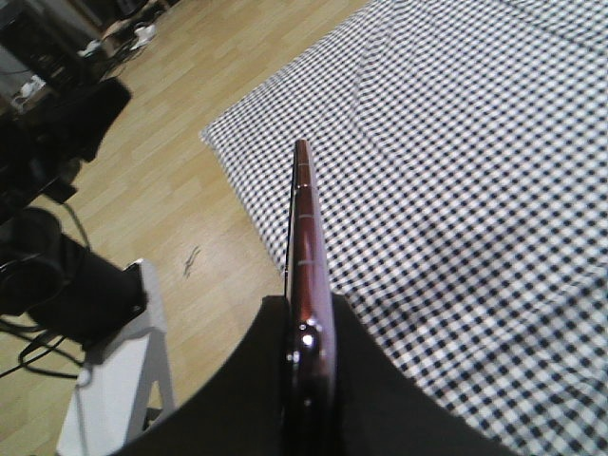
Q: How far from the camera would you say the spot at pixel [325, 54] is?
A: Somewhere near 46.5 inches.
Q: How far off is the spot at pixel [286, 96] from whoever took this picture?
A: 45.3 inches, roughly.
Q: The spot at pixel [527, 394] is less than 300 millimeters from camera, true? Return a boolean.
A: false
